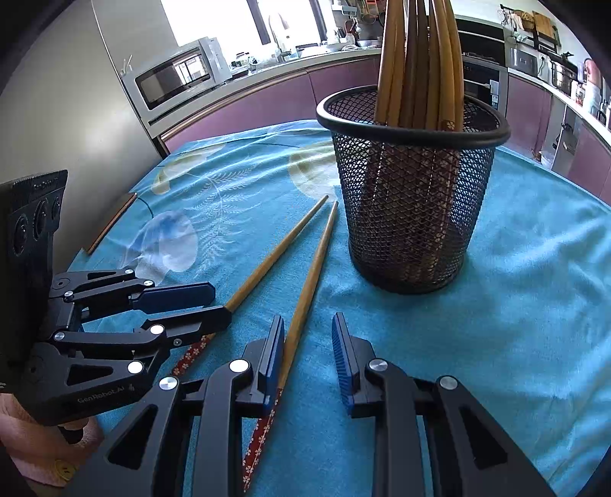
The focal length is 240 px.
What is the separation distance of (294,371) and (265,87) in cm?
97.6

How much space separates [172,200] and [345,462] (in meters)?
0.338

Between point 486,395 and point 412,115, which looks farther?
point 412,115

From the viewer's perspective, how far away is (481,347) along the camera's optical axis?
0.313ft

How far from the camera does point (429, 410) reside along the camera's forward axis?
62 mm

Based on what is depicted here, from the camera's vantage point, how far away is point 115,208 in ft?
1.120

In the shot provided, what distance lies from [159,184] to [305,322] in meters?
0.376

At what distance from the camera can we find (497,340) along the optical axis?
0.308ft

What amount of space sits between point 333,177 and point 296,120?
2.934 feet

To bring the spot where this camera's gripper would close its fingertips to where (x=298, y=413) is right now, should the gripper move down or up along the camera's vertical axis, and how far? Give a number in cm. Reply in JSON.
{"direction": "down", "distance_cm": 3.9}

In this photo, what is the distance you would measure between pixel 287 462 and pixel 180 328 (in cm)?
9.1

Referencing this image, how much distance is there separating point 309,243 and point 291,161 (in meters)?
0.132

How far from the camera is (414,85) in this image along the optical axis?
0.092m

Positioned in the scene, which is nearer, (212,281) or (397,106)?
(397,106)

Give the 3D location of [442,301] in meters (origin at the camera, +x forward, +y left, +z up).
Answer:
(0.119, -0.079, -0.022)

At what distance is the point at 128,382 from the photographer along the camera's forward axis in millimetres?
65

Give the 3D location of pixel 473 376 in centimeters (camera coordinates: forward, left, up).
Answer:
(8.8, -8.6, -5.8)

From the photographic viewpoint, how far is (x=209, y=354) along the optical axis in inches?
5.30

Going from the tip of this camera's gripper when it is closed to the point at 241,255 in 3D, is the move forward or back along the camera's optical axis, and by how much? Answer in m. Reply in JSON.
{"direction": "forward", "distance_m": 0.052}

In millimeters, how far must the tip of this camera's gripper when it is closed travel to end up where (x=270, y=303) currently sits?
33

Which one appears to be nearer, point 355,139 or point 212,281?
point 355,139

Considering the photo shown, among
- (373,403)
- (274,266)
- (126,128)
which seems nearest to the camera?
(373,403)

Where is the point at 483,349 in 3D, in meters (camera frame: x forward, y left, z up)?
(0.094, -0.096, -0.046)

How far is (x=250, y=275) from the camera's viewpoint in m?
0.166

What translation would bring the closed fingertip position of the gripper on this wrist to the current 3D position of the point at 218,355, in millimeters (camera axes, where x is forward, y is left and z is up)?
(4, 57, -21)

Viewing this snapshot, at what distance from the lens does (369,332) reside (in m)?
0.121

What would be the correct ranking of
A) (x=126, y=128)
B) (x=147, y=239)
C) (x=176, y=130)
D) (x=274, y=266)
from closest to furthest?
(x=274, y=266), (x=147, y=239), (x=126, y=128), (x=176, y=130)
